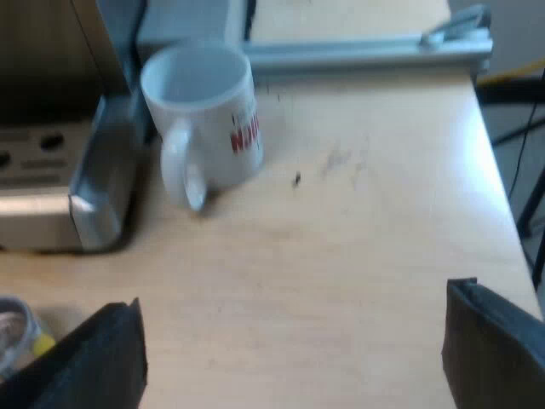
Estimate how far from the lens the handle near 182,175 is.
Looks like 362 mm.

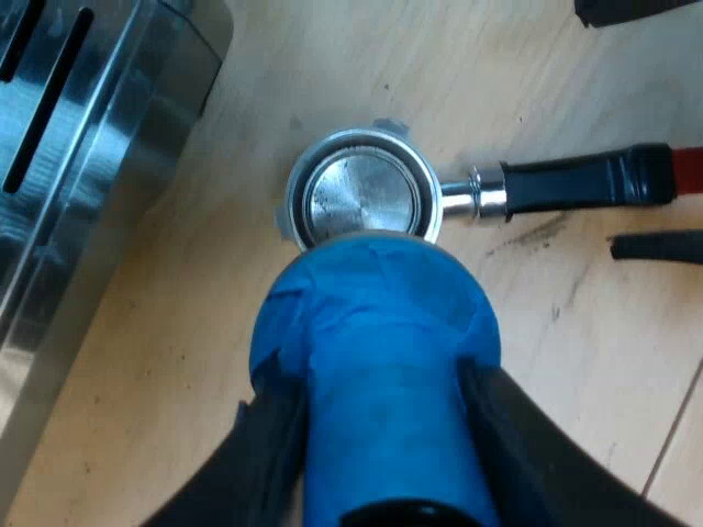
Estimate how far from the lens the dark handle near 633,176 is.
Looks like 273 mm.

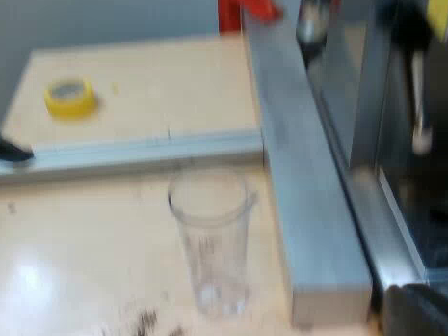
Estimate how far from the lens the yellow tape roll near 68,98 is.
Looks like 634 mm.

